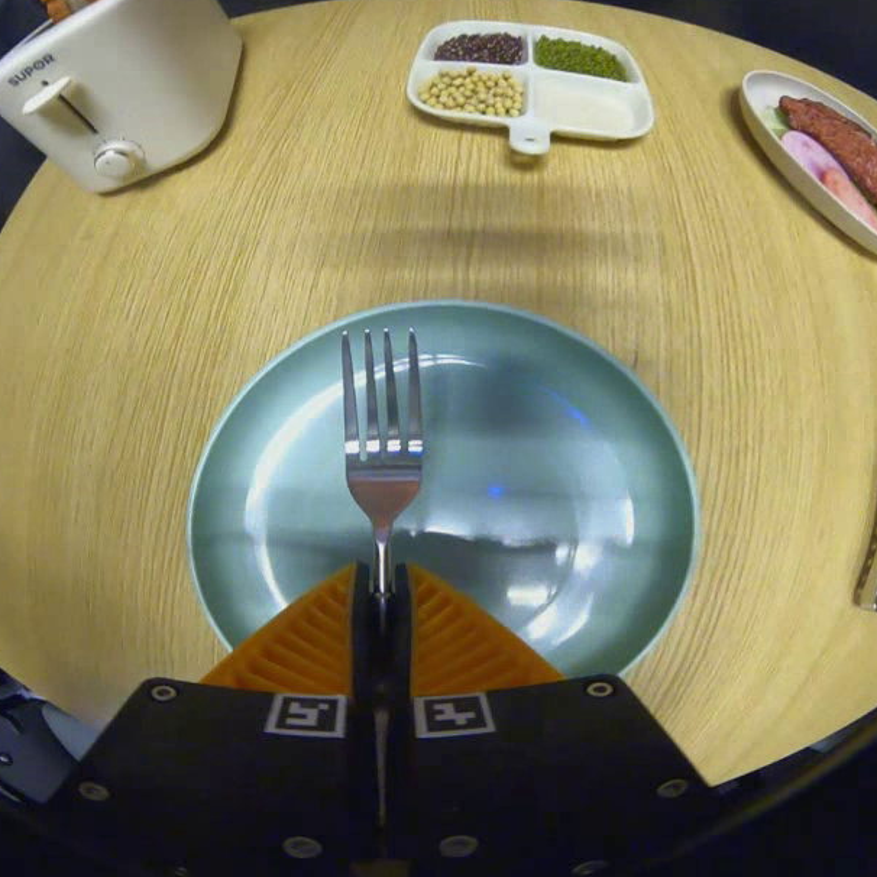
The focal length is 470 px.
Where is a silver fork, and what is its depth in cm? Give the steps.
Location: (388, 452)
Edge pixels: (346, 468), (422, 465)
Size in the image = sqrt((422 - 346)**2 + (468 - 465)**2) = 76 px
True size ~ 2.6 cm
Distance from the camera = focal length * true size / size in the image = 470 * 2.6 / 76 = 16.1 cm
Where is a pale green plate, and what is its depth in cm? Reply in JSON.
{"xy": [549, 521], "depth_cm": 18.6}
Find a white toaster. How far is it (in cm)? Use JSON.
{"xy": [112, 87], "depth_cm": 20.7}
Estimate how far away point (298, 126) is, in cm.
30.3
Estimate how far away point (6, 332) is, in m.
0.30
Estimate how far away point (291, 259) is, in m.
0.26
